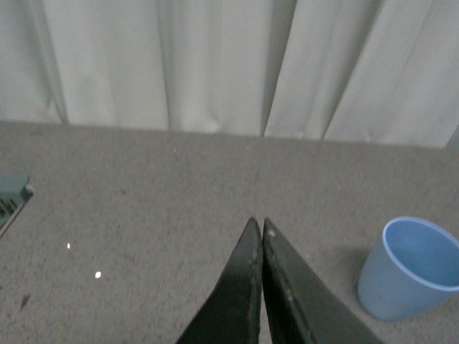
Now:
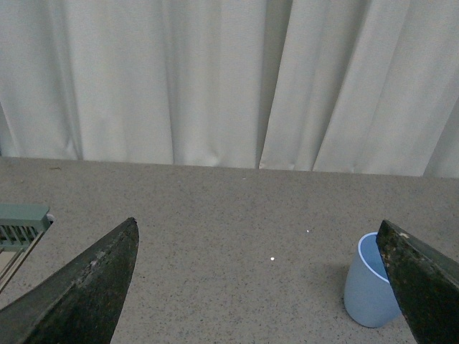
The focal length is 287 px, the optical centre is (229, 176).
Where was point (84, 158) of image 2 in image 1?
[69, 122]
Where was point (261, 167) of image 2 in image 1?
[266, 134]
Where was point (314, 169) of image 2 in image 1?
[326, 137]
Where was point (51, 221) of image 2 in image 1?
[31, 194]
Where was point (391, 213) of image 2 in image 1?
[410, 190]
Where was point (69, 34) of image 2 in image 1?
out of view
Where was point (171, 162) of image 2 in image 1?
[166, 127]
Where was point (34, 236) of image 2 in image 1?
[14, 208]
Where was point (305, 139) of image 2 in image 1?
[318, 104]
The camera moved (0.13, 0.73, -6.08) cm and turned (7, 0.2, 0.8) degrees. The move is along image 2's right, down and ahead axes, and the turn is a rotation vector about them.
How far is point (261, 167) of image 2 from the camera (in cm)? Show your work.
Match in image 1: (266, 134)
Lens distortion: small
Corrected for the turn = (266, 134) rotated by (-7, -0.2, -0.8) degrees = (264, 169)
Shift in x = 264 - 261 = 3 px, too small to triangulate
Depth by eye ≈ 66.5 cm
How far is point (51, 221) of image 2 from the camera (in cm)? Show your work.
Match in image 1: (31, 194)
Lens distortion: small
Corrected for the turn = (31, 194) rotated by (-7, -0.2, -0.8) degrees = (27, 233)
Shift in x = 27 - 51 = -24 px
Pixels from centre = 27 - 229 = -202 px
Depth = (focal length × move right - pixels from centre × move ahead) / shift = (287 × 0.13 - (-202) × (-6.08)) / (-24) = (37.31 - 1228.16) / (-24) = -1190.85 / (-24) = 49.6 cm
